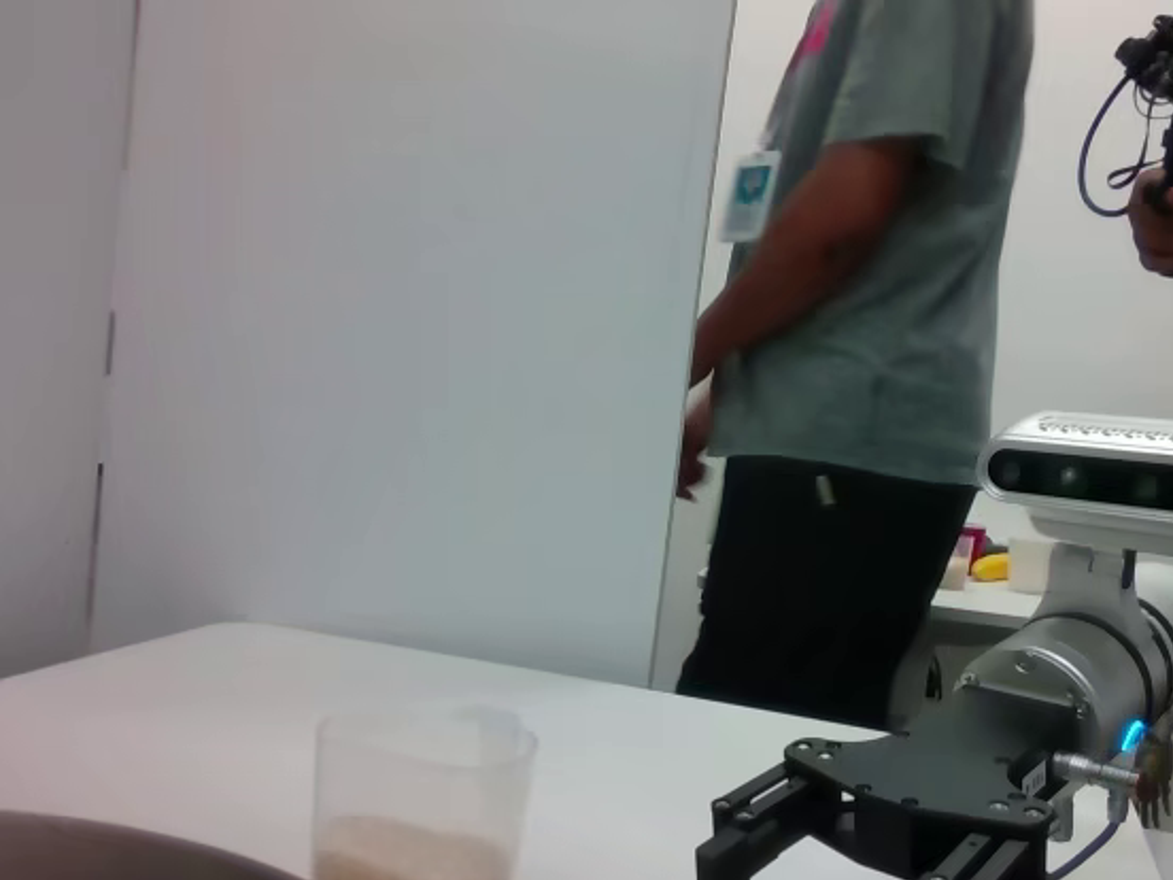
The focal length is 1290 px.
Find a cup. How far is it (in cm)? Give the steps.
Location: (419, 853)
Edges: (312, 828), (515, 862)
Size in the image = sqrt((515 - 312)^2 + (862 - 828)^2) = 206 px
Physical size: about 6.0 cm
Depth = focal length * physical size / size in the image = 1290 * 6.0 / 206 = 37.6 cm
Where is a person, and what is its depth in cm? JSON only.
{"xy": [861, 343], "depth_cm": 100.5}
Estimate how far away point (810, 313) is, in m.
1.02
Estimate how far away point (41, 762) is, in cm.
56.6
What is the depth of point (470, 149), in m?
0.82
